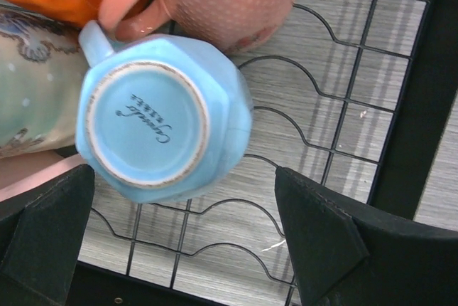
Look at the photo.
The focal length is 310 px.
the pink mug @ [227, 1] less than 0.11 m from the end effector fingertips
(yes/no)
Yes.

Checking: how far is the light blue mug @ [167, 107] from my camera right now (m)? Just the number.
0.112

In a straight line, how far is the black dish rack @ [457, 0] from the fingertips (m)? Just the number.
0.180

How big is the sideways gap from the hand to the light blue mug @ [167, 107], and which way (m)? Just the number. Use signs: + is left.
0.005

